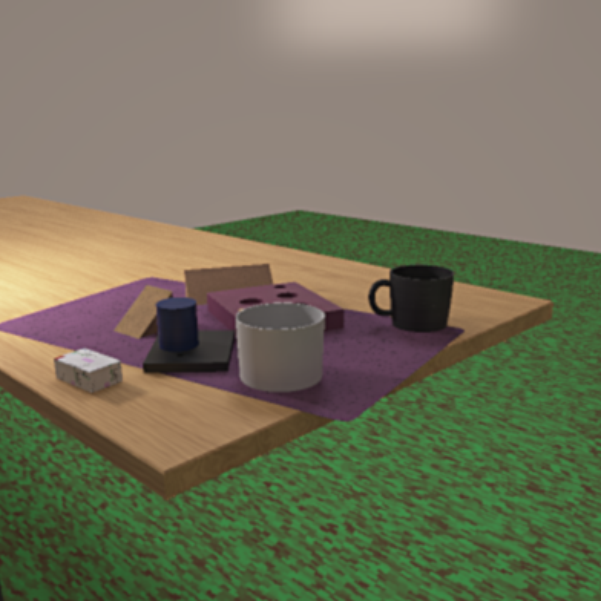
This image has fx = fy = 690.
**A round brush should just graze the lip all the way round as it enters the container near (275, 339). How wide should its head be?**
97 millimetres

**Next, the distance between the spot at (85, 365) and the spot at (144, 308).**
206 millimetres

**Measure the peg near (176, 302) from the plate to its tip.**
55 millimetres

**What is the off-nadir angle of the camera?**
74°

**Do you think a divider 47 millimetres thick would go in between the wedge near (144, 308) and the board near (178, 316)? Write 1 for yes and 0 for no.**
0

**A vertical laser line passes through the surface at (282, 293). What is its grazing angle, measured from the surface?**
87°

